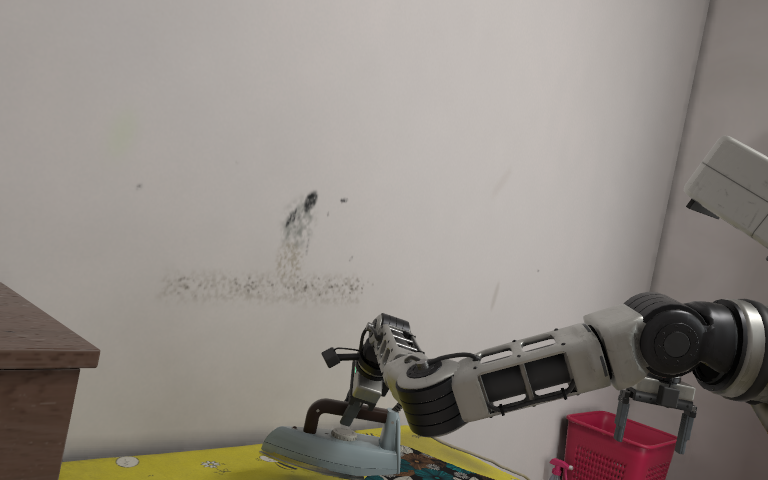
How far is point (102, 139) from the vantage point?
1132mm

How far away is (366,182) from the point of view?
159.3 centimetres

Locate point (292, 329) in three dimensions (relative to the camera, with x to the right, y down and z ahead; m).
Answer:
(-0.213, 0.208, 1.498)

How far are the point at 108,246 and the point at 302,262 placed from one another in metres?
0.45

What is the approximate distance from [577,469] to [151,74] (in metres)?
2.07

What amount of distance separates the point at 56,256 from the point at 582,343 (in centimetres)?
87.2

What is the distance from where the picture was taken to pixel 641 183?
270.2cm

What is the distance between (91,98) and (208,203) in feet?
0.97

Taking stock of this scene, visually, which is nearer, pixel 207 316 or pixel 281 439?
pixel 281 439

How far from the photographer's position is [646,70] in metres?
2.58

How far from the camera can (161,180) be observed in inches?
48.00

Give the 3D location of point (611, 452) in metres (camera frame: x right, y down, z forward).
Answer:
(0.829, 0.774, 2.346)

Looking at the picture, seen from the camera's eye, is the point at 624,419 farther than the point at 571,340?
Yes

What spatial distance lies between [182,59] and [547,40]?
1268 mm

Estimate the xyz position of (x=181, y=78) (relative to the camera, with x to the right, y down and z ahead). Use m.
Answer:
(-0.383, -0.305, 1.217)

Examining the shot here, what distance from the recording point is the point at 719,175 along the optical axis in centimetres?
90.0

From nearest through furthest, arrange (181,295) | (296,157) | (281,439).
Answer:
(281,439)
(181,295)
(296,157)

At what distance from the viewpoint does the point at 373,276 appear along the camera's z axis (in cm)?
166.0

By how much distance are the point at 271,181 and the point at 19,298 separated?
605 mm

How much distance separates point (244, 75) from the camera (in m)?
1.31

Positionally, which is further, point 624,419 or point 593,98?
point 593,98

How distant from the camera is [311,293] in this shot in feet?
4.99

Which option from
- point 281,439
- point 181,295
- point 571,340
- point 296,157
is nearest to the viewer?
point 571,340
